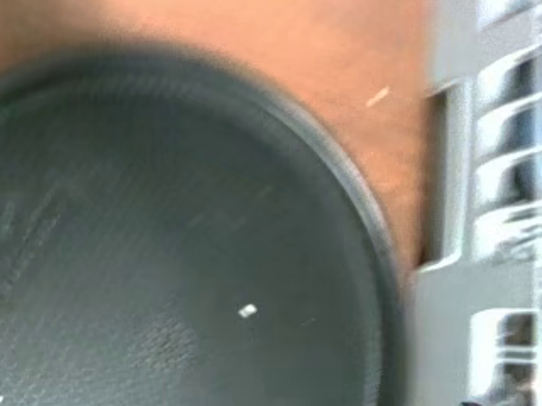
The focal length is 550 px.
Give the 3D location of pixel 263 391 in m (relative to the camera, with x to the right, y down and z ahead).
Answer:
(-0.005, 0.122, 0.351)

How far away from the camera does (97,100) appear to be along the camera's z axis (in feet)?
1.06

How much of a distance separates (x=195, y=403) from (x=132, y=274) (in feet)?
0.28

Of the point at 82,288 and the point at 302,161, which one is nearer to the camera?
the point at 82,288

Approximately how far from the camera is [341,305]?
0.40 m

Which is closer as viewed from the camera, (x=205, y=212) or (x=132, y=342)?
(x=132, y=342)

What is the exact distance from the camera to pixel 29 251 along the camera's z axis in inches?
11.15

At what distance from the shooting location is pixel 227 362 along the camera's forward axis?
340 mm

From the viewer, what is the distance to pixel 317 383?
377 millimetres

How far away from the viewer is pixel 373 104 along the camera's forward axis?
463 mm

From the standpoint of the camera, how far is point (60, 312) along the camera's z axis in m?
0.29

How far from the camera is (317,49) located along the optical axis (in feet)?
1.45

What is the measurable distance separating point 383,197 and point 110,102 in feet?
0.74

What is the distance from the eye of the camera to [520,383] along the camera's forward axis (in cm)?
36.7

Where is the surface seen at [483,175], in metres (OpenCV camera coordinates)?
(0.151, -0.019, 0.430)

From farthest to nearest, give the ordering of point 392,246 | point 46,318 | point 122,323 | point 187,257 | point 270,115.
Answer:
point 392,246 > point 270,115 > point 187,257 > point 122,323 > point 46,318

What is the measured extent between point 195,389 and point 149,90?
0.616ft

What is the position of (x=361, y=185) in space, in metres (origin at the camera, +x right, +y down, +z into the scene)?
(0.063, -0.012, 0.414)

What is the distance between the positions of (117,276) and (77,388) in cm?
6.6

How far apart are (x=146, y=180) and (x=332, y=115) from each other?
168 mm

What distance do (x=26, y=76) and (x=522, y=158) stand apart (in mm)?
333

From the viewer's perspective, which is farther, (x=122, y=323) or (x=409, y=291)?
(x=409, y=291)

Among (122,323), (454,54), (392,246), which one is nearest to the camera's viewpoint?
(122,323)
